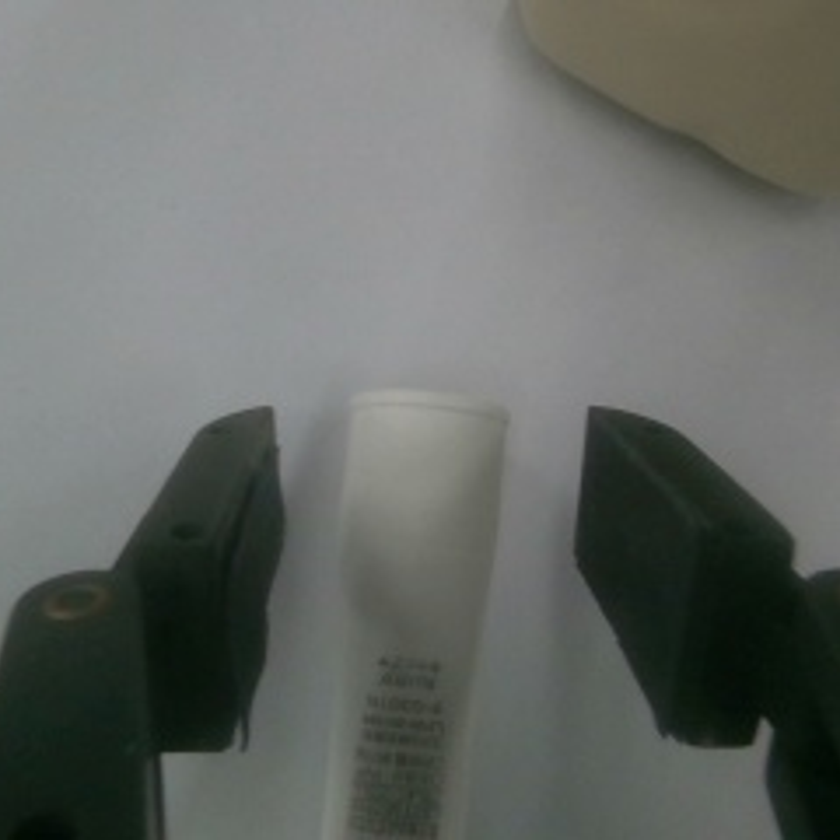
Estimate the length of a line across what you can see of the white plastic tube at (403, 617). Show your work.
Real size ≈ 1.7 cm
Edge pixels: (348, 613), (477, 624)
Size in the image = √((477 − 348)² + (624 − 613)²) = 129 px
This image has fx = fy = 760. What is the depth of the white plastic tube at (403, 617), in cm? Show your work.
Distance from the camera = focal length × real size / size in the image = 760 × 1.7 / 129 = 10.0 cm
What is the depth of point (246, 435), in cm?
9.5
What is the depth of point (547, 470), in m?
0.131
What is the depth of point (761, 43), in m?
0.106
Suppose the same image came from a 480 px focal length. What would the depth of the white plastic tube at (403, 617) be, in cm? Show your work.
Distance from the camera = focal length × real size / size in the image = 480 × 1.7 / 129 = 6.3 cm
